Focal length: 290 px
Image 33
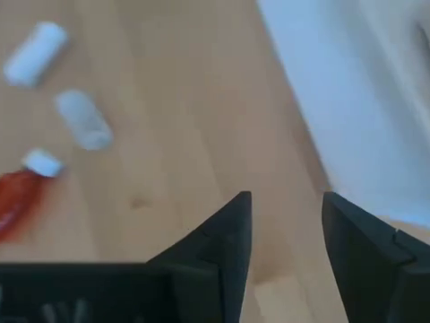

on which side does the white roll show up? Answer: left
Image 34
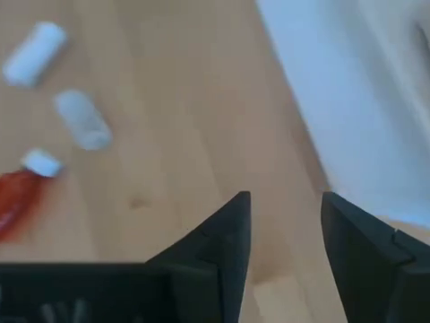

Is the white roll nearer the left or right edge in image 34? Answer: left
